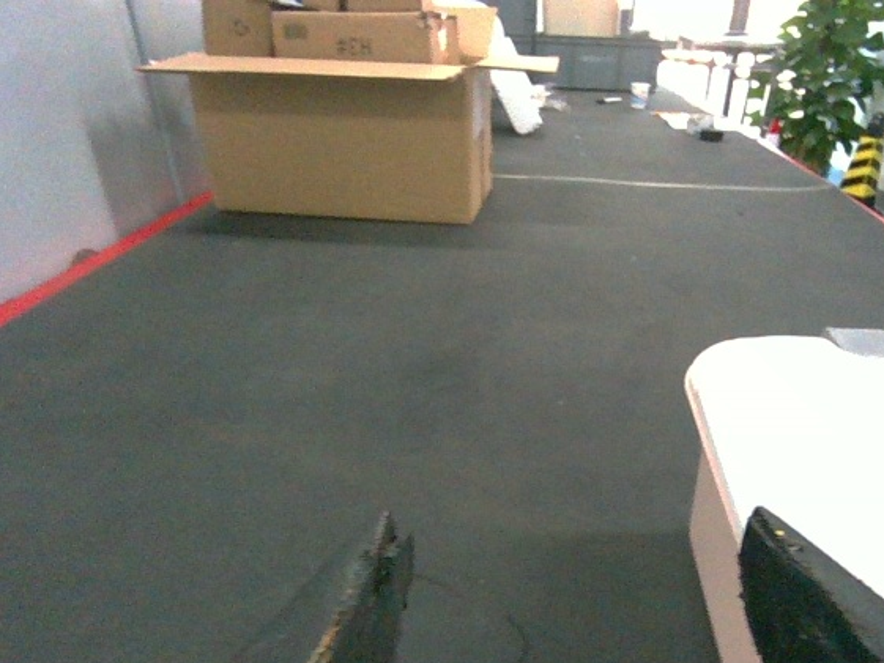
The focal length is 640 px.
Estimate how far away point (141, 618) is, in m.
0.403
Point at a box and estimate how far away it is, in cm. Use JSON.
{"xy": [232, 32], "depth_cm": 101.1}
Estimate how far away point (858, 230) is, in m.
1.149
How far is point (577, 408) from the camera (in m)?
0.625
